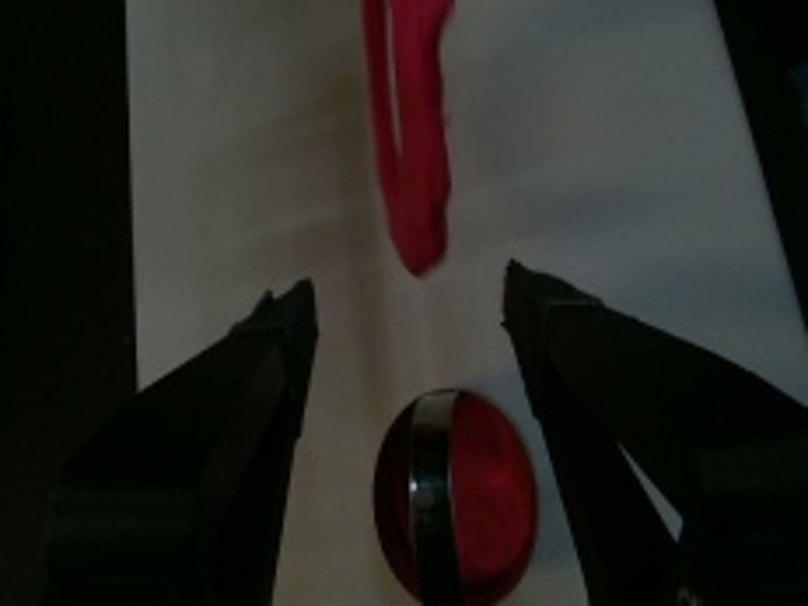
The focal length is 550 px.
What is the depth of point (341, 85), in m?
0.24
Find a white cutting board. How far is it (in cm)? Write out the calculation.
Pixel: (599, 141)
Opposite edges: (138, 246), (771, 226)
Apparent size = √((771 - 138)² + (246 - 226)²) = 633 px
Actual size ≈ 25.4 cm
Depth = focal length · actual size / apparent size = 550 · 25.4 / 633 = 22.1 cm
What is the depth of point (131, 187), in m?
0.26
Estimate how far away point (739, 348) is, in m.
0.18
